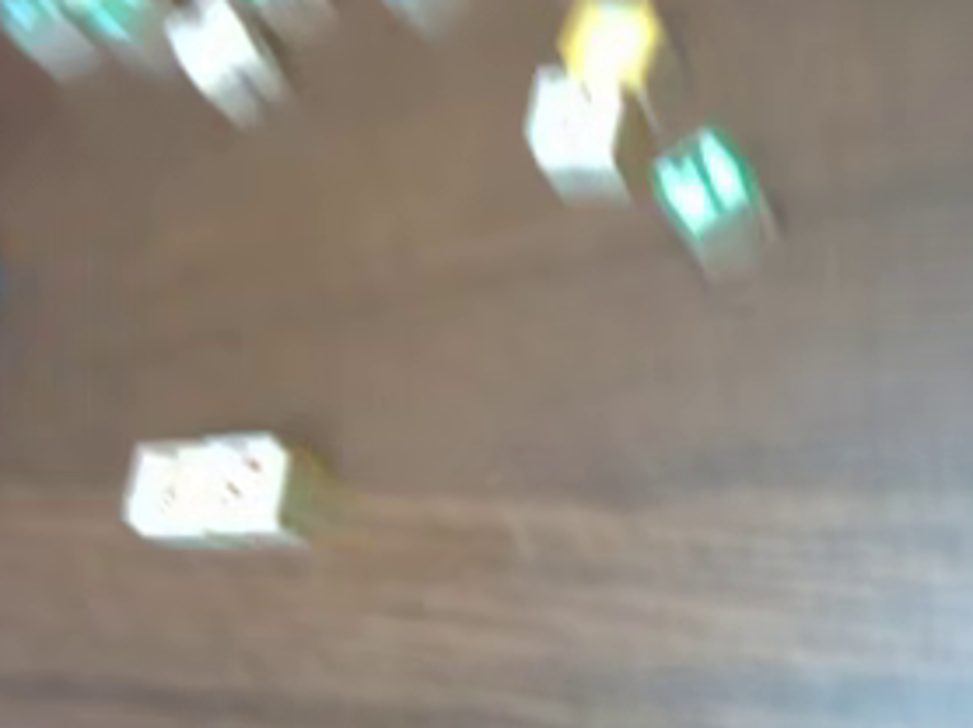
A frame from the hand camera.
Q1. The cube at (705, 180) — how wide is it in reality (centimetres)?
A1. 3.1 centimetres

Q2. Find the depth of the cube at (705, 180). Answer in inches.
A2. 15.0 inches

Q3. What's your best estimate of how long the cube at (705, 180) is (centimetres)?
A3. 4.9 centimetres

